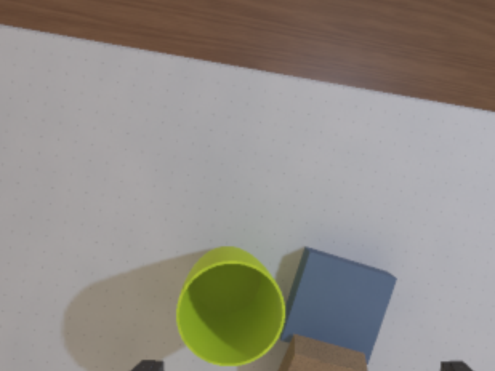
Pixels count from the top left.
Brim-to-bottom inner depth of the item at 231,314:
3.3 inches
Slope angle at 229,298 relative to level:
0°
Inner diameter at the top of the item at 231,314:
2.4 inches
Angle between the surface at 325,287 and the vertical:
90°
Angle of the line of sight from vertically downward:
6°
